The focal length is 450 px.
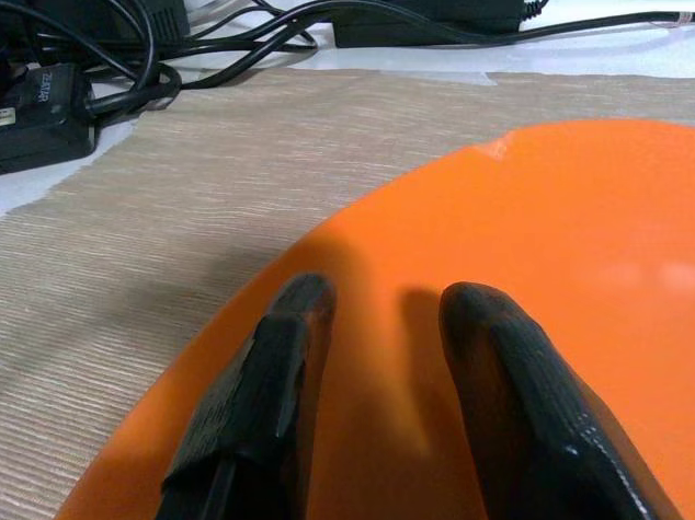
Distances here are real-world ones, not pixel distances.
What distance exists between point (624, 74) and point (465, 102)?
0.099m

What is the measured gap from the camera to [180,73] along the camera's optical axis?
11.76 inches

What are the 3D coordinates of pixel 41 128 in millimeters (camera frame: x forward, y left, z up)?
(229, 159, 68)

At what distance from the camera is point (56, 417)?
0.375ft

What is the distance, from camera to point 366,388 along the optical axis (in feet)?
0.339

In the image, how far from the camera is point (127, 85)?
28.8cm

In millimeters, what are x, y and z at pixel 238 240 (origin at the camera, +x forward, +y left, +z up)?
(165, 41, 7)

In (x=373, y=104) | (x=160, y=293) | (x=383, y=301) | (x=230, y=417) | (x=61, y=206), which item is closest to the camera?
(x=230, y=417)

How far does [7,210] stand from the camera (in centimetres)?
20.5

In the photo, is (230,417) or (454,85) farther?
(454,85)

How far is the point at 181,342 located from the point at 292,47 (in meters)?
0.259

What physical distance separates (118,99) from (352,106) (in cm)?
13.8

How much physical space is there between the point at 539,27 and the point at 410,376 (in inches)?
12.31

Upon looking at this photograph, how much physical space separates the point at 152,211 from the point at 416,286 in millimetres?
123

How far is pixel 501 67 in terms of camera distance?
280mm

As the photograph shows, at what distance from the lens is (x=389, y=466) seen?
9.0 cm

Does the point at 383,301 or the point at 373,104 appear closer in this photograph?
the point at 383,301

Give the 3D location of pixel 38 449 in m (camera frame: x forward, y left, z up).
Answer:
(0.108, 0.076, -0.046)

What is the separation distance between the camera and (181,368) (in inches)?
4.55

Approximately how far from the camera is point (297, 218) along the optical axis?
17.3 cm

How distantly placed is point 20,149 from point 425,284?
0.230 m

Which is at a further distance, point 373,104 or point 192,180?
point 373,104

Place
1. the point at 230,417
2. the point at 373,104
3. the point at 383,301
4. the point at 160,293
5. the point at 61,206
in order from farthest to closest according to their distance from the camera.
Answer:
the point at 373,104 → the point at 61,206 → the point at 160,293 → the point at 383,301 → the point at 230,417
